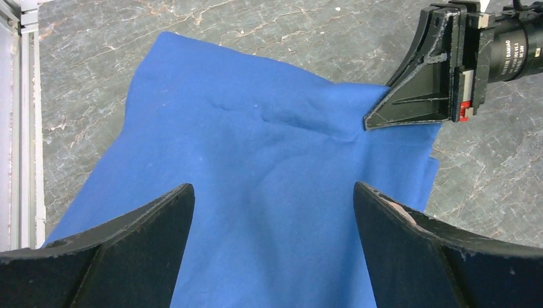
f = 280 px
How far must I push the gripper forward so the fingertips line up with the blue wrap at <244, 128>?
about 138 millimetres
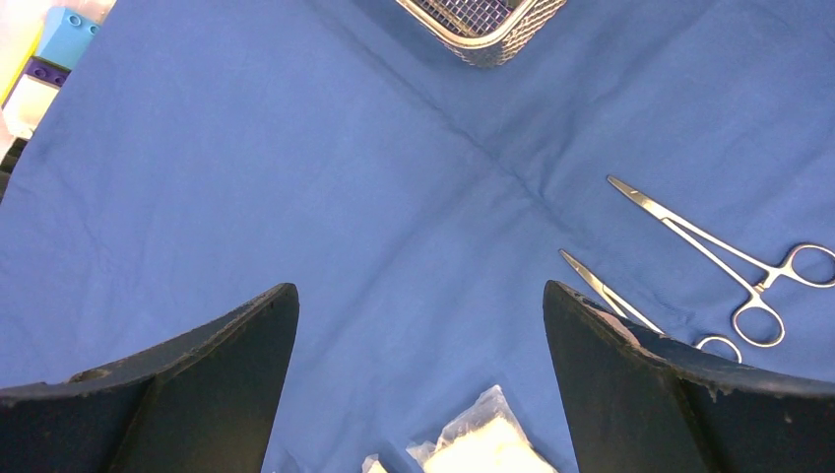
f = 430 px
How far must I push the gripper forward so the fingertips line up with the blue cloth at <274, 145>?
about 207 millimetres
